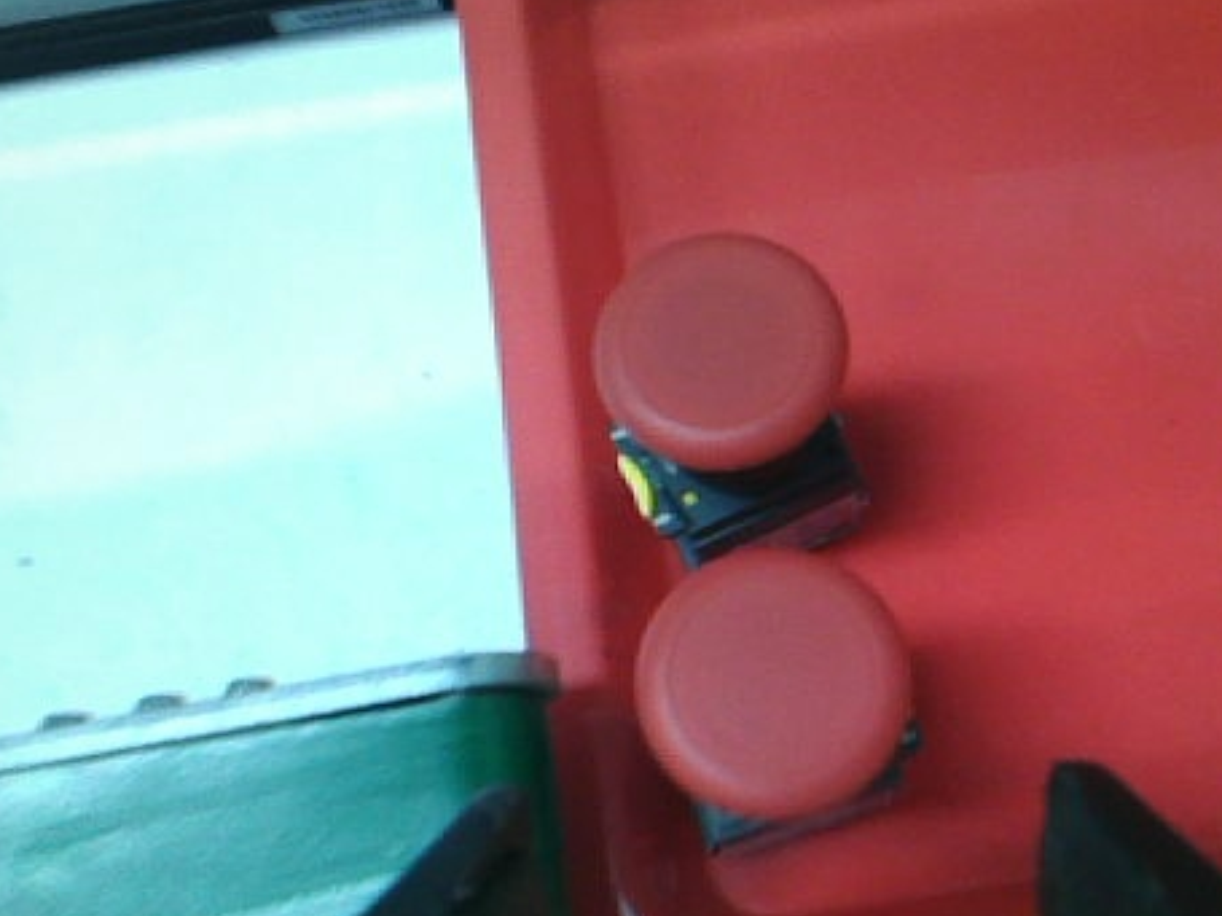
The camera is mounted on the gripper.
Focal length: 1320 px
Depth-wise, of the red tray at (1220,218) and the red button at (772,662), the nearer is the red button.
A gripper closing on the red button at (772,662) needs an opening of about 3.8 centimeters.
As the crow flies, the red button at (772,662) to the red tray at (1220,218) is 16.1 centimeters.
